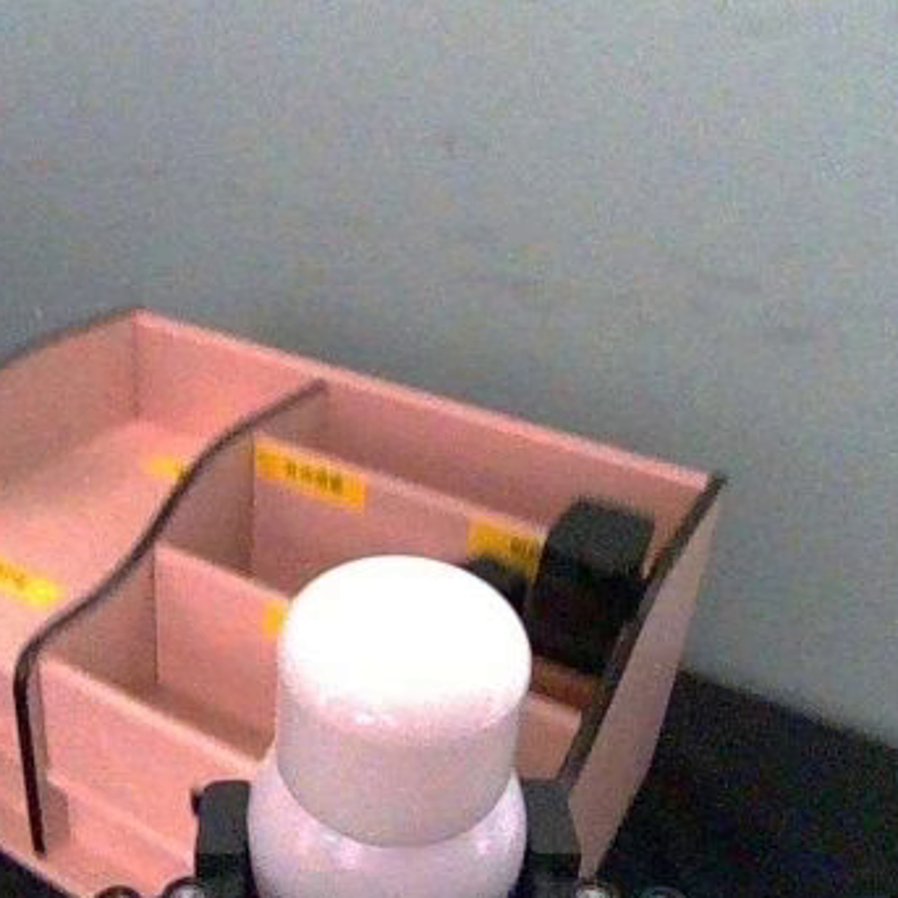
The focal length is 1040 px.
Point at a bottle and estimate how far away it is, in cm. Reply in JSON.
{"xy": [383, 807], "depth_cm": 13.1}
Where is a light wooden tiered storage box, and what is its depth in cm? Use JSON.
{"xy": [40, 627], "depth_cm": 35.7}
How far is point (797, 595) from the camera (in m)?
0.465
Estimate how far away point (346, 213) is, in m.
0.508
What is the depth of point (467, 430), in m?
0.407
